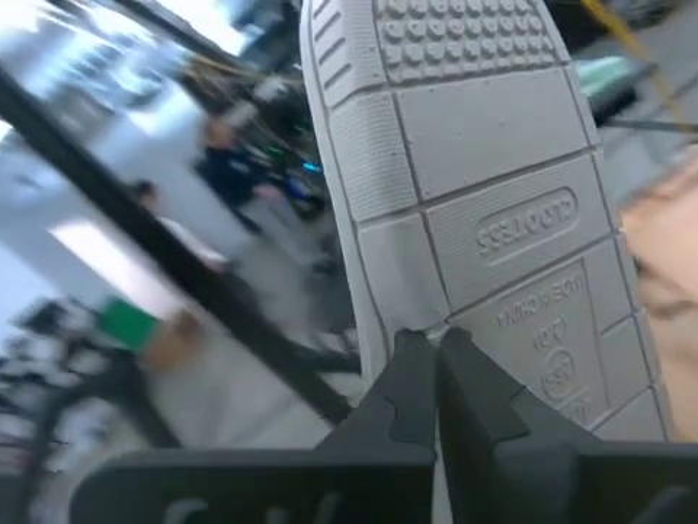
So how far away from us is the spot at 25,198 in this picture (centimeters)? About 434.2 centimetres from the camera.
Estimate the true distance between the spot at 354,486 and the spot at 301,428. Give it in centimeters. roughly 278.4 centimetres
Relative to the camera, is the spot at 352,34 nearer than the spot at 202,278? yes
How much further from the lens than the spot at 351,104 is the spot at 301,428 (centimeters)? 253.6 centimetres more distance.
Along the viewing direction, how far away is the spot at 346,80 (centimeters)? Its depth is about 11.2 centimetres.
